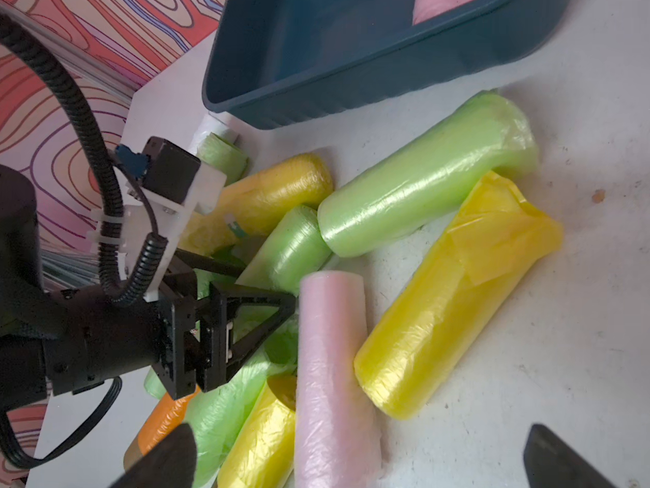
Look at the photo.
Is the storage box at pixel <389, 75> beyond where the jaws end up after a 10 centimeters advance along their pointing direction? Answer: Yes.
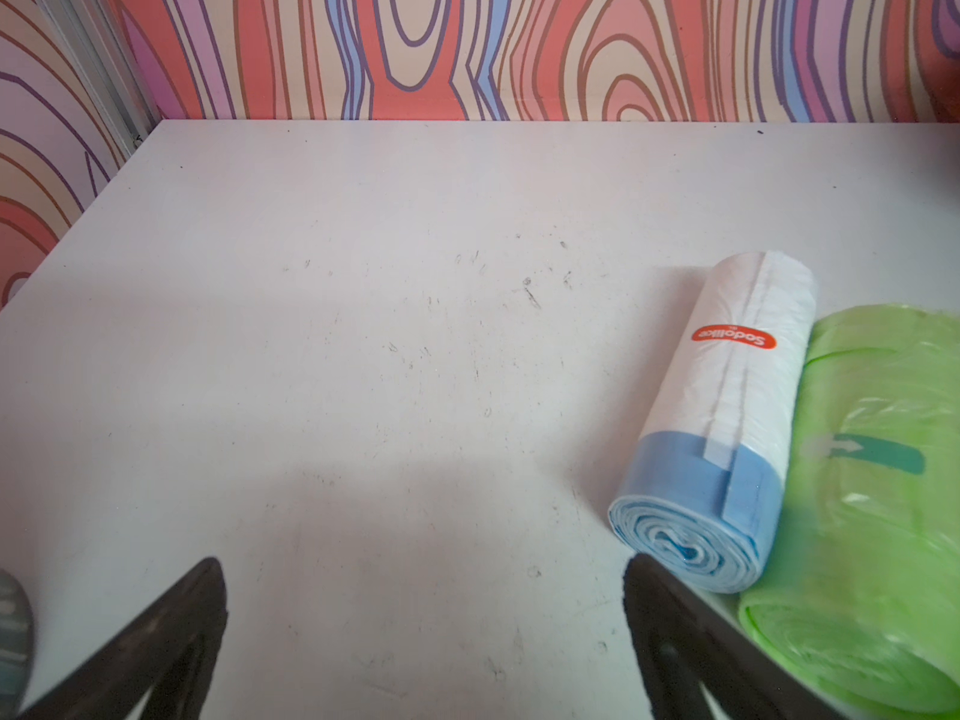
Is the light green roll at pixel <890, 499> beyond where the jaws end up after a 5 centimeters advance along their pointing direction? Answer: No.
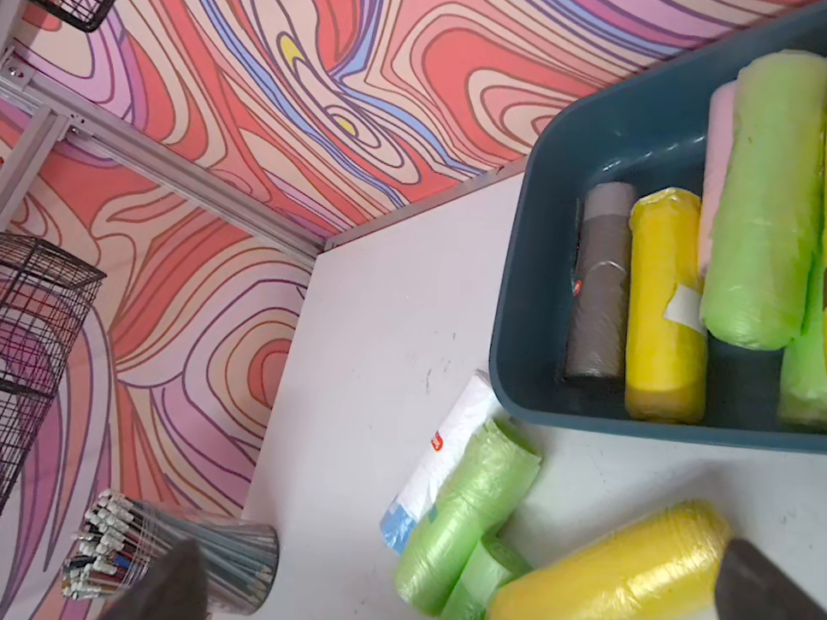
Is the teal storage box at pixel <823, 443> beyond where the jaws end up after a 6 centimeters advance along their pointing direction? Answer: Yes.
